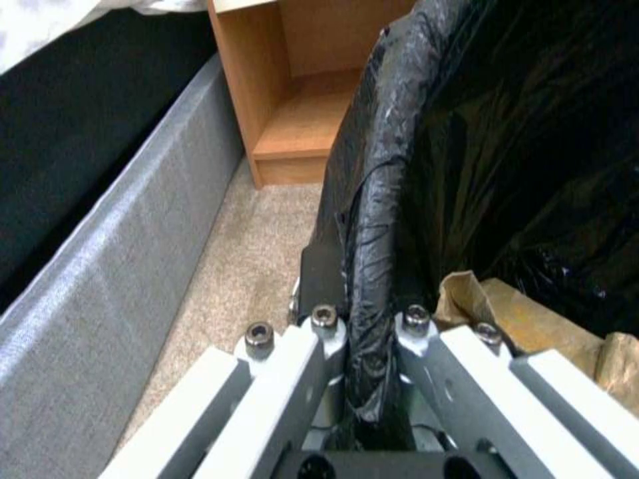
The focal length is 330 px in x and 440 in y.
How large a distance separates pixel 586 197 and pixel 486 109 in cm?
9.8

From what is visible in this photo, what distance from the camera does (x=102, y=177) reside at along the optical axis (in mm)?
464

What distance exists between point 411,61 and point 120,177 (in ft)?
1.61

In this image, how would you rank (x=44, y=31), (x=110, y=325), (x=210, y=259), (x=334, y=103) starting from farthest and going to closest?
(x=334, y=103) → (x=210, y=259) → (x=110, y=325) → (x=44, y=31)

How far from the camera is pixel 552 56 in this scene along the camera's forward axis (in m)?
0.15

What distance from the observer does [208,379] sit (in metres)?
0.08

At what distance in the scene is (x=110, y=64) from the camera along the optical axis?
0.47 m

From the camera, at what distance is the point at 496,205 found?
0.22 meters

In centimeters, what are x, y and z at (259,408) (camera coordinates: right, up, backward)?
(-1.2, -2.7, -6.8)

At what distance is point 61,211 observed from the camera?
16.05 inches

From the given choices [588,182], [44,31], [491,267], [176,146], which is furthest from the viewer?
[176,146]

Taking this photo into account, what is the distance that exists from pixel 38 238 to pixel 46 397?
0.464 feet

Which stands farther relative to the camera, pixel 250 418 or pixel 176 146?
pixel 176 146

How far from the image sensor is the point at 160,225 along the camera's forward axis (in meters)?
0.50

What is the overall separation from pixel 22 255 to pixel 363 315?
442mm

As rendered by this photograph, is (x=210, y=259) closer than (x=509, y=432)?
No

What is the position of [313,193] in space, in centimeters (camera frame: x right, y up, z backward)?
(-1.1, 7.1, -68.1)

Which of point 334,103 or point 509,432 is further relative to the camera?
point 334,103

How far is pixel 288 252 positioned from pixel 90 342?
0.31m

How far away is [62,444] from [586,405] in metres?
0.47

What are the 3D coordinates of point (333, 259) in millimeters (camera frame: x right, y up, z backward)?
(5, -5, -114)

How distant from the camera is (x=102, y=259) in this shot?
1.301ft

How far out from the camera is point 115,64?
1.580 ft
